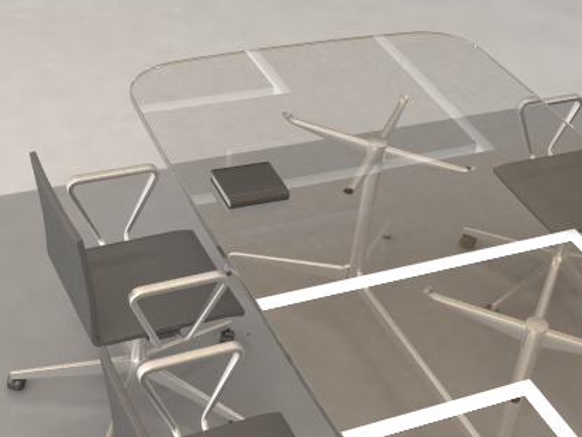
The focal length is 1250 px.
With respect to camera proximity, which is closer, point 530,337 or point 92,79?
point 530,337

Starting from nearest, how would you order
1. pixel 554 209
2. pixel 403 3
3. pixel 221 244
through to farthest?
pixel 221 244
pixel 554 209
pixel 403 3

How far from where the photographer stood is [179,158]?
3.71m

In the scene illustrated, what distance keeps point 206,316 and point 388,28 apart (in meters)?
2.94

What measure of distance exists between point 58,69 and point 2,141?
60cm

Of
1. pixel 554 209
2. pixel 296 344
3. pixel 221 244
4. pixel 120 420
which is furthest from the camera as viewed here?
pixel 554 209

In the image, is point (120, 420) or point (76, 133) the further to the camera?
point (76, 133)

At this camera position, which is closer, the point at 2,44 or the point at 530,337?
the point at 530,337

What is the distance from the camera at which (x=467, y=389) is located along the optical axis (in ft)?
9.96

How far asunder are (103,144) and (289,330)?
6.87 ft

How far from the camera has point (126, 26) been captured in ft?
19.1

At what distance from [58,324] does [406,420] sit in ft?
5.22

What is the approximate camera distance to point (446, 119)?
13.3ft

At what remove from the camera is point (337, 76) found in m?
4.20

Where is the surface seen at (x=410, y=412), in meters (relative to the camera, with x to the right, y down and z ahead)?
(0.28, 0.46, 2.95)

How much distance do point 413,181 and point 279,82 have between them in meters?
0.65

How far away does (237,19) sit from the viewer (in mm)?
5993

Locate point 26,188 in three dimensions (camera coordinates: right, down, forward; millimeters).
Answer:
(-984, -113, 4729)

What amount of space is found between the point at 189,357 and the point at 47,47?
2799 mm

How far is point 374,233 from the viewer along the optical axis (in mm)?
3512

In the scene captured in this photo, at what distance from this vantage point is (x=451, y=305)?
3291 millimetres

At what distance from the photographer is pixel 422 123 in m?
4.02

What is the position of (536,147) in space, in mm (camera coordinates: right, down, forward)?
(788, -229, 3975)
